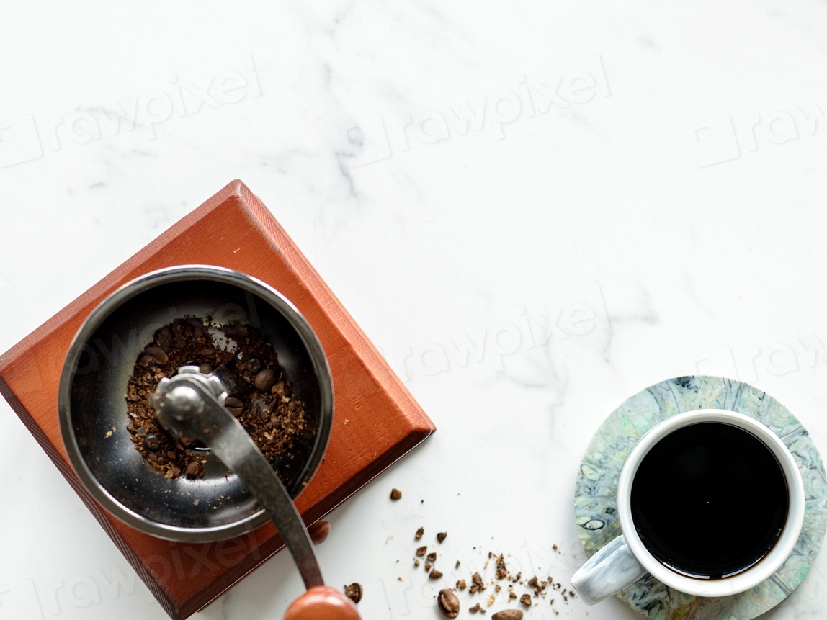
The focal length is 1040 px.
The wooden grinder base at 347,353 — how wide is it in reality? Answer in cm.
About 12.9 centimeters across.
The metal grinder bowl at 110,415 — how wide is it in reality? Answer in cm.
About 10.2 centimeters across.
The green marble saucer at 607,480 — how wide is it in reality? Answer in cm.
About 10.5 centimeters across.
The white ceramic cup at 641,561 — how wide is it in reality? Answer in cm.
About 6.7 centimeters across.
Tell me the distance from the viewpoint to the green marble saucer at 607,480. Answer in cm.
43.3 centimeters or so.
